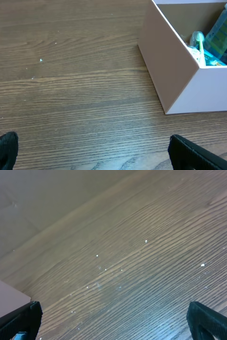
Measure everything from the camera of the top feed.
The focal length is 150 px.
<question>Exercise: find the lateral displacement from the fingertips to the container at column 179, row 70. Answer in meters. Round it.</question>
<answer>right by 0.11 m</answer>
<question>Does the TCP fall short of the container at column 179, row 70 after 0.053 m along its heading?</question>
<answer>yes</answer>
